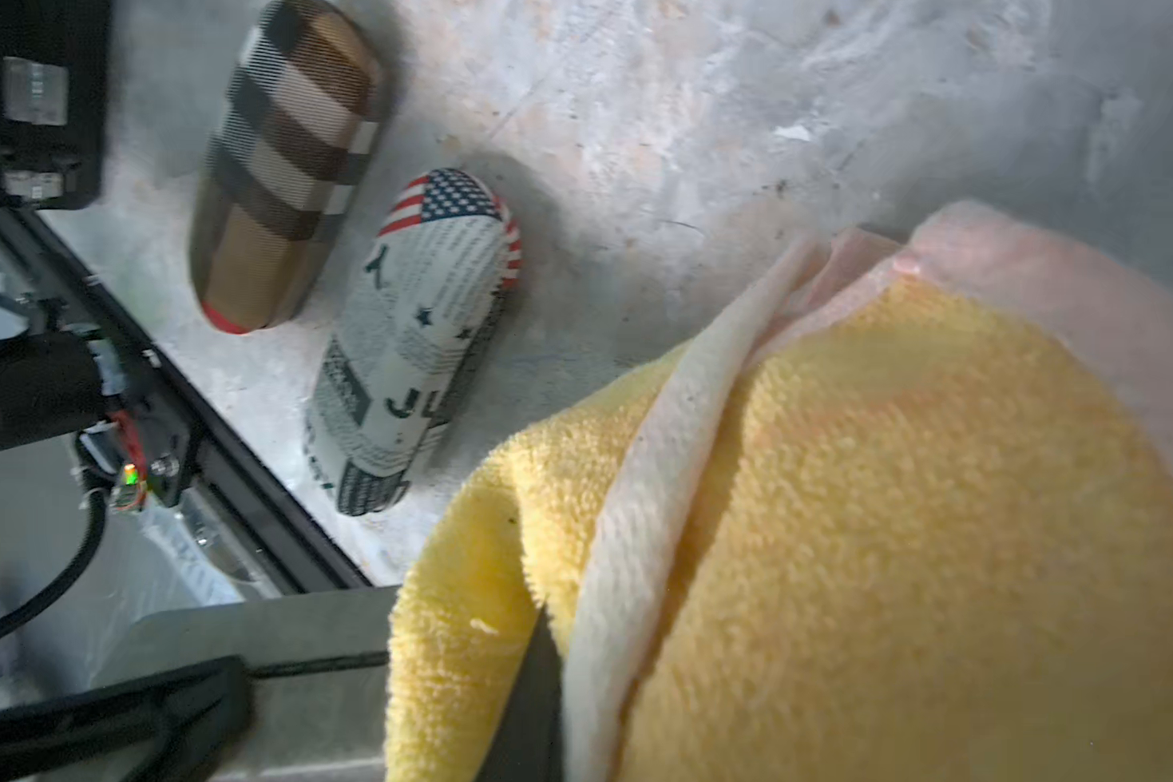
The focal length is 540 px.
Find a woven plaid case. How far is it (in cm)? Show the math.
Position in the image: (287, 155)
Endpoints: (227, 332), (337, 10)
Span in the image = √((337 - 227)² + (332 - 10)²) = 340 px
Real span ≈ 15.5 cm
Depth = focal length · real span / span in the image = 540 · 15.5 / 340 = 24.6 cm
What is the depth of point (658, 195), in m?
0.20
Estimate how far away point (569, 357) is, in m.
0.22
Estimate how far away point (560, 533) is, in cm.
8.4
